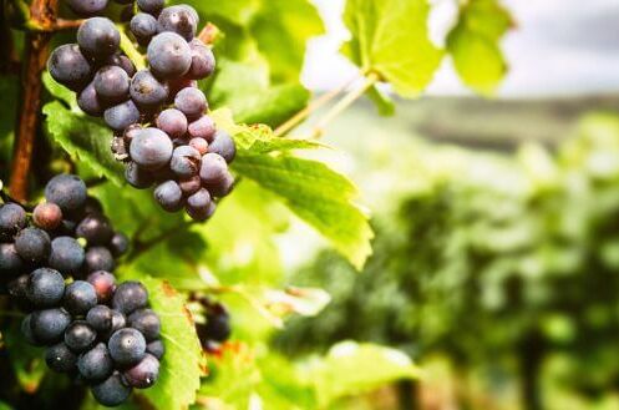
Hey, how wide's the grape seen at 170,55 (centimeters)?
1.5 cm.
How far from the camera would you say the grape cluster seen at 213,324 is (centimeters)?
42.6 cm.
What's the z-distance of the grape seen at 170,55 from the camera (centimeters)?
31.7 cm.
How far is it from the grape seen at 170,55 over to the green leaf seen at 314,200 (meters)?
0.105 m.
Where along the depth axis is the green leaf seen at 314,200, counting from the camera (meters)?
0.400 m.
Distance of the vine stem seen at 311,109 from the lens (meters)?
0.419 m.
